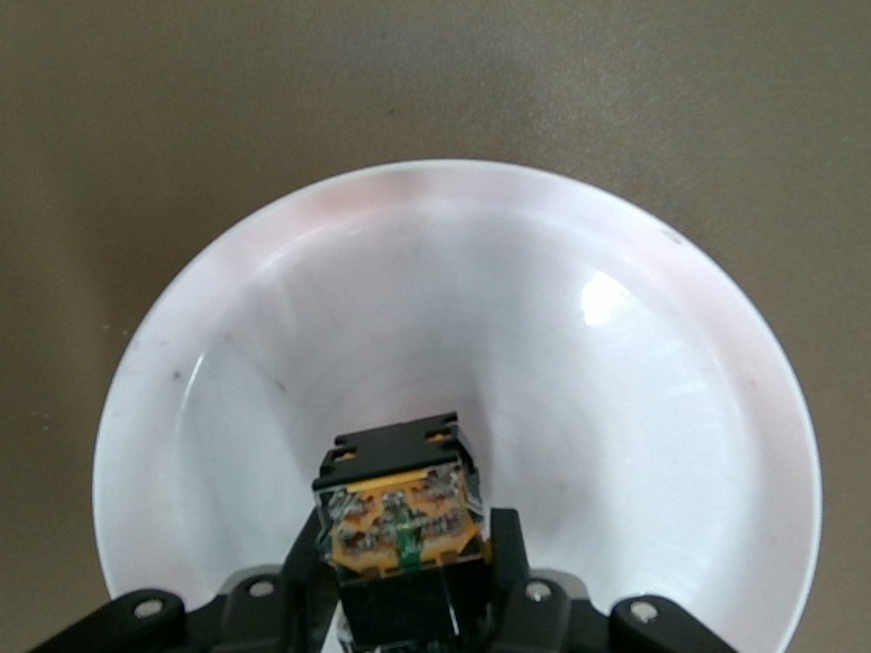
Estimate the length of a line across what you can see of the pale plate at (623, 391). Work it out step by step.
True size ≈ 17.1 cm
Opposite edges: (122, 360), (812, 437)
Size in pixels = √((812 - 122)² + (437 - 360)²) = 694 px
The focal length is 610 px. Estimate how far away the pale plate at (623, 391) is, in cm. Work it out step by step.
Depth = focal length · true size / size in pixels = 610 · 17.1 / 694 = 15.0 cm
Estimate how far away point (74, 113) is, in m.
0.156
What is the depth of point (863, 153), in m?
0.153
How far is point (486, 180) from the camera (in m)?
0.140
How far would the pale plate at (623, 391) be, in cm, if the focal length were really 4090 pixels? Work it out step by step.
Depth = focal length · true size / size in pixels = 4090 · 17.1 / 694 = 100.8 cm
